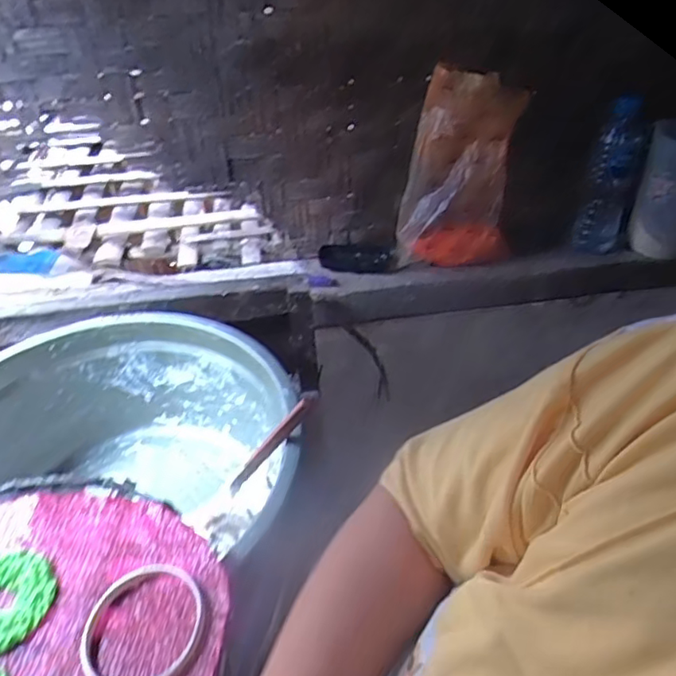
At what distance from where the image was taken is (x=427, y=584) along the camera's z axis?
34.0 cm

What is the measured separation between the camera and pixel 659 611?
0.678ft

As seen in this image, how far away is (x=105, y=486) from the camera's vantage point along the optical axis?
1.759 ft

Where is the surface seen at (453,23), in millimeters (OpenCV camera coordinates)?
(125, -341, 636)

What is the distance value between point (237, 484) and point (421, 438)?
312mm

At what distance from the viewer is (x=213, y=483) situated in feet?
2.506

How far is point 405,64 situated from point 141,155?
383 mm

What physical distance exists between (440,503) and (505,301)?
2.141 ft

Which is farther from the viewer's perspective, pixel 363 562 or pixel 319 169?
pixel 319 169

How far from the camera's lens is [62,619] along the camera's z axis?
0.451m

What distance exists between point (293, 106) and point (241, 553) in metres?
0.569

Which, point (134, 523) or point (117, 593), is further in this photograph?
point (134, 523)

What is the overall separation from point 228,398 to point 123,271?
321 millimetres

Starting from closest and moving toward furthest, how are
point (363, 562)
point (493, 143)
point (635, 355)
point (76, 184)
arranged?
point (635, 355) → point (363, 562) → point (493, 143) → point (76, 184)

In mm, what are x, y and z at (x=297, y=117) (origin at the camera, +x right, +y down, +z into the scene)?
(-56, -302, 803)

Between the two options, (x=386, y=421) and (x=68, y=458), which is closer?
(x=68, y=458)

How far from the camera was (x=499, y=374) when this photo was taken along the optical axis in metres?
1.019

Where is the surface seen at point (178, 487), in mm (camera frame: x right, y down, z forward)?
(-209, 197, 770)

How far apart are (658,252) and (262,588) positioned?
2.507 ft

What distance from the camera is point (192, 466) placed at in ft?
2.580

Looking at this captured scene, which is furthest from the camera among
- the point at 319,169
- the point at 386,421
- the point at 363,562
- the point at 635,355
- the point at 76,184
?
the point at 76,184

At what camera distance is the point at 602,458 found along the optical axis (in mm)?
246

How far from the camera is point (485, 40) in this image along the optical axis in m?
0.732
